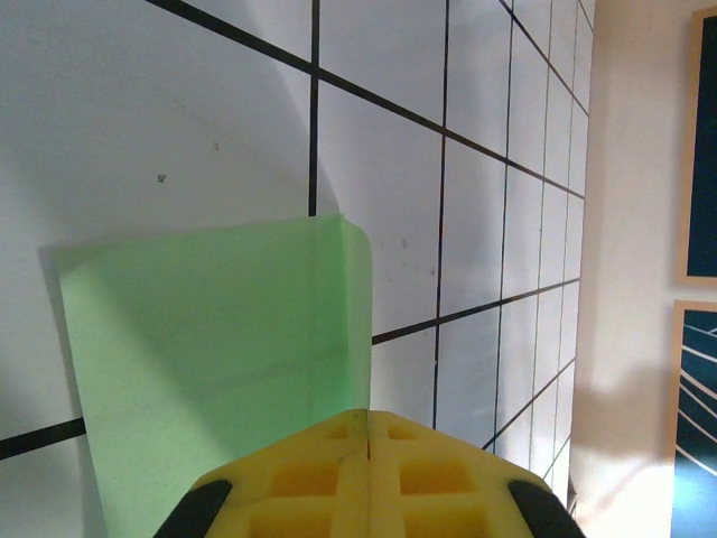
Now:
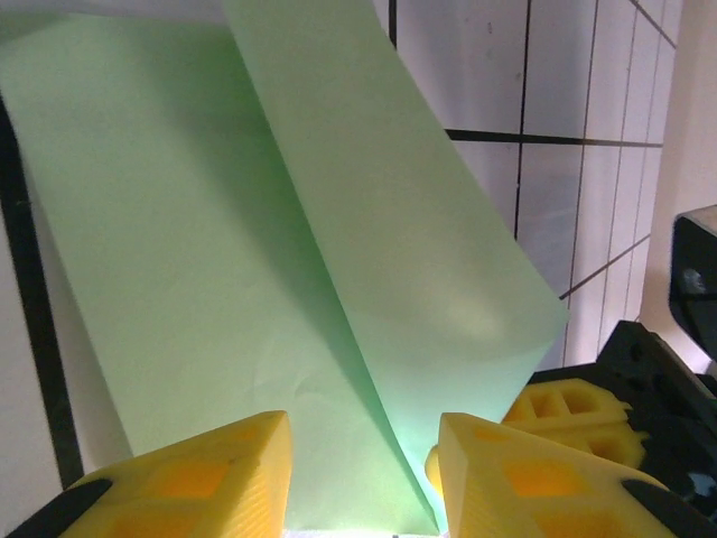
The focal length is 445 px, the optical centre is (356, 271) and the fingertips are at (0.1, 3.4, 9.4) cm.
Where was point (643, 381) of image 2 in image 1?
out of view
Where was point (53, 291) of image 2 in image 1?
out of view
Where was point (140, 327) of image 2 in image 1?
out of view
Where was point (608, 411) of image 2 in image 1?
out of view
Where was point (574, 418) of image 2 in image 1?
out of view
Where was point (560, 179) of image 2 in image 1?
[479, 343]
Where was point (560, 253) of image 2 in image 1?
[481, 407]
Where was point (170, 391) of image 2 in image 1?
out of view
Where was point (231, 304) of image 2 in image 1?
out of view
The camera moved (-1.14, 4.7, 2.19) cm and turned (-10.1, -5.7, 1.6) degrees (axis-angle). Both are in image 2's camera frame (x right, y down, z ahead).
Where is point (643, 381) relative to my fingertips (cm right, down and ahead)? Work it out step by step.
Match in image 1: out of view, so can't triangulate
Depth by eye ≈ 15.5 cm
Right of the camera = (x - centre x) * depth / focal length = (643 - 356) * 15.5 / 445 = 10.0 cm
Down from the camera = (y - centre y) * depth / focal length = (381 - 271) * 15.5 / 445 = 3.8 cm
From the fingertips = (right, down, depth) - fingertips = (10.0, 3.8, 15.5) - (0.1, 3.4, 9.4) = (9.9, 0.4, 6.1) cm
Would the fingertips close on that exact spot? no
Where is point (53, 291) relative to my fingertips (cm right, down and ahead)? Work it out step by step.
Match in image 1: out of view, so can't triangulate
Depth by eye ≈ 7.7 cm
Right of the camera = (x - centre x) * depth / focal length = (53 - 356) * 7.7 / 445 = -5.2 cm
Down from the camera = (y - centre y) * depth / focal length = (291 - 271) * 7.7 / 445 = 0.3 cm
From the fingertips = (right, down, depth) - fingertips = (-5.2, 0.3, 7.7) - (0.1, 3.4, 9.4) = (-5.3, -3.1, -1.7) cm
Would the fingertips close on that exact spot? no
